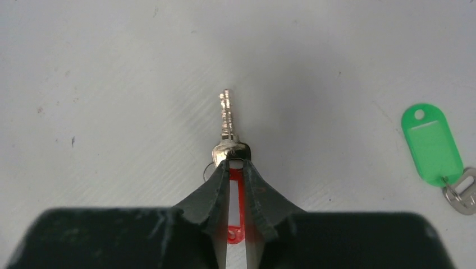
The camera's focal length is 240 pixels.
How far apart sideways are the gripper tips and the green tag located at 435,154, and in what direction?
4.4 inches right
